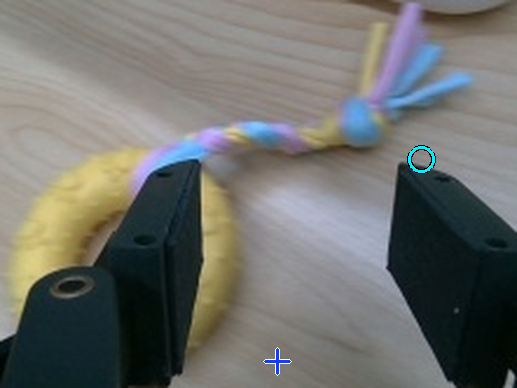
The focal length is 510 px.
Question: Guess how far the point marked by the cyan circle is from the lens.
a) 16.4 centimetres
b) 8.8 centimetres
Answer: a) 16.4 centimetres

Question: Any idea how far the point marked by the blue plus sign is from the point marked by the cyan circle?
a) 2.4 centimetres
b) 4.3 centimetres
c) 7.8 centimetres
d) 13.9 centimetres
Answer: c) 7.8 centimetres

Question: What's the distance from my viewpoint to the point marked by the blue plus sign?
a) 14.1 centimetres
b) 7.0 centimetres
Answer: a) 14.1 centimetres

